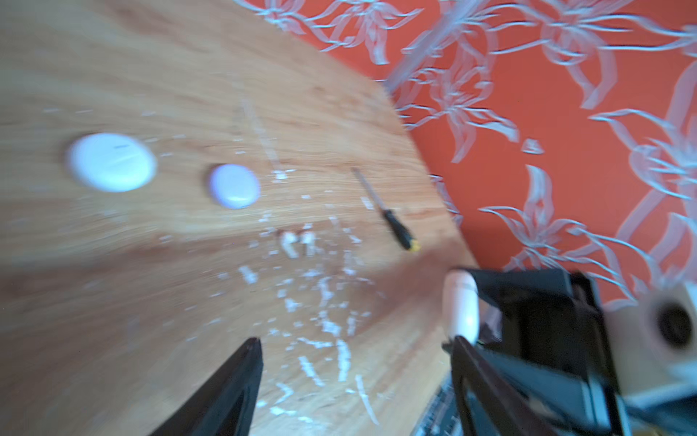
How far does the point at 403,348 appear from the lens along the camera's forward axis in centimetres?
35.3

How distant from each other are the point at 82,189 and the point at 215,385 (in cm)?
22.4

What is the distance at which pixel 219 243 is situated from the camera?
246 millimetres

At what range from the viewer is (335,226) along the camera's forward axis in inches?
14.68

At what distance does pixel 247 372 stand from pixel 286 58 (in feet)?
1.766

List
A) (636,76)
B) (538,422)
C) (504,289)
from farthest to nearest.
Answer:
1. (636,76)
2. (504,289)
3. (538,422)

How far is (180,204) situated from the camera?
23.7 centimetres

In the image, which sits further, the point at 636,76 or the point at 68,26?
the point at 636,76

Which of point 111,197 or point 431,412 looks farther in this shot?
point 431,412

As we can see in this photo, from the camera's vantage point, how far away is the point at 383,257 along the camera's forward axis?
41.7 cm

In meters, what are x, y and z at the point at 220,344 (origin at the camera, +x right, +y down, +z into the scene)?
(-0.115, 0.108, 0.209)

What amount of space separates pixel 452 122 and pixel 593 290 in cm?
69.7

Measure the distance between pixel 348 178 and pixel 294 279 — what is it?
0.222m

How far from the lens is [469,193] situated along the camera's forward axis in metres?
0.768

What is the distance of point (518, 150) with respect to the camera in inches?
26.69

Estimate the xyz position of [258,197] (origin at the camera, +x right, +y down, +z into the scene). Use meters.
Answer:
(-0.118, -0.014, 0.301)

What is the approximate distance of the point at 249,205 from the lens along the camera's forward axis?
0.288 meters

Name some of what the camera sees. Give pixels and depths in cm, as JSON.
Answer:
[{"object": "earbuds", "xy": [289, 241], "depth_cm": 29.3}]
